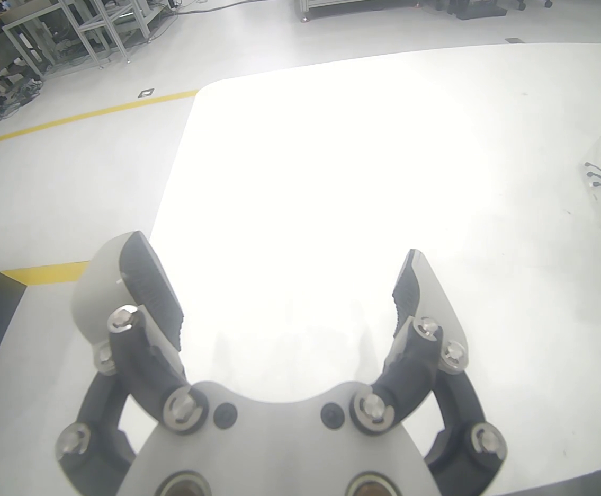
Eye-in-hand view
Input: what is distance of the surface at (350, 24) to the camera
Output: Estimated at 2.3 m.
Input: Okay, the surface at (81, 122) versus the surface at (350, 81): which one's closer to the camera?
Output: The surface at (350, 81) sits closer.
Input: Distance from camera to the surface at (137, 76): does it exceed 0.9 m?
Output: Yes.
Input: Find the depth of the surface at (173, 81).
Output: Estimated at 2.0 m.
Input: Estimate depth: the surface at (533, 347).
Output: 0.2 m from the camera.
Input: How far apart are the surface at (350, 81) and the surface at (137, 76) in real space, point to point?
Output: Best guess: 2.7 m.
